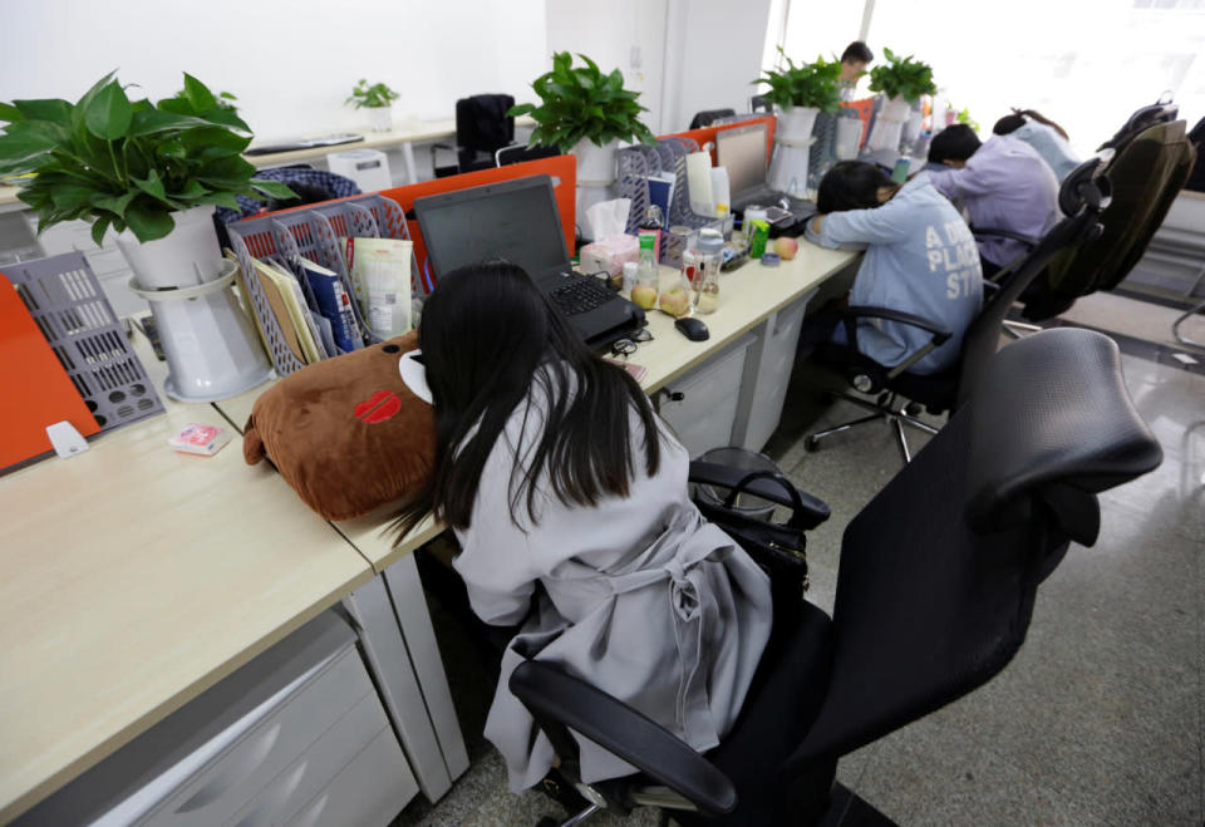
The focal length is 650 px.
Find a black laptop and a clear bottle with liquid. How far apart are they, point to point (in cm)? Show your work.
Black laptop: at (525, 246), depth ≈ 129.4 cm
Clear bottle with liquid: at (708, 271), depth ≈ 142.2 cm
Gap in the image plane ≈ 38.6 cm
Depth gap = 142.2 - 129.4 = 12.8 cm
Distance = sqrt(gap in the image plane^2 + depth gap^2) = sqrt(38.6^2 + 12.8^2) = 40.7 cm
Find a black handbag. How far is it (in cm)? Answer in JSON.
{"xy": [768, 532], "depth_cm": 101.7}
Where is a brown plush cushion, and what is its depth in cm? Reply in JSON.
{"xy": [345, 431], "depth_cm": 82.6}
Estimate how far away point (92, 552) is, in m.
0.79
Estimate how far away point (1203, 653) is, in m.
1.36
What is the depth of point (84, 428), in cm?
95.2
